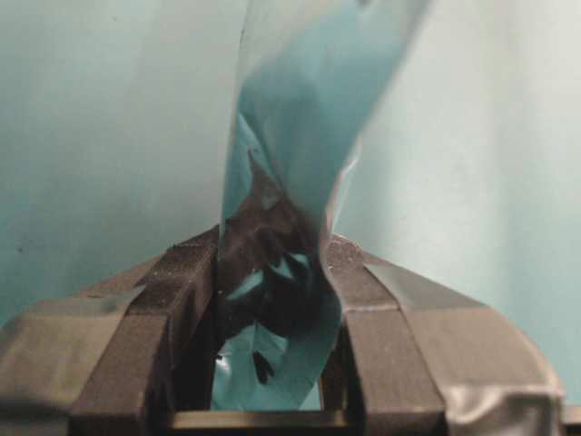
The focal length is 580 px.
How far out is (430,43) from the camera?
8.29 inches

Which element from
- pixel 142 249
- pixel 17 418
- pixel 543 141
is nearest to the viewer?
pixel 17 418

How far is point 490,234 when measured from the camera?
0.180m

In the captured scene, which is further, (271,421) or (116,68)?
(116,68)

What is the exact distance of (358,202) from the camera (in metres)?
0.177

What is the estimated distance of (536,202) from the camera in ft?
0.617

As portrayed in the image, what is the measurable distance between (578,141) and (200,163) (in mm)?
134

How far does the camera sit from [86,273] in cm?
15.0

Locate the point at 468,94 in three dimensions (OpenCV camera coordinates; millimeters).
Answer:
(66, -42, 203)

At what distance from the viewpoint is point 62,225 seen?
0.153m

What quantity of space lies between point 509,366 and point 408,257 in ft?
0.326

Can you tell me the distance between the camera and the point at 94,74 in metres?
0.172

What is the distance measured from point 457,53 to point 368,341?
162 mm

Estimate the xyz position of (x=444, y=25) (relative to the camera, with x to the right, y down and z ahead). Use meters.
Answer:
(0.062, -0.071, 0.218)

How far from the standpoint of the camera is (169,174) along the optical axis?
0.163 metres

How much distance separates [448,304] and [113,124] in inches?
4.52

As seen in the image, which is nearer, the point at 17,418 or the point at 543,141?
the point at 17,418

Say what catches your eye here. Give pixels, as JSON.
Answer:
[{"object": "twisted foil", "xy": [290, 181]}]
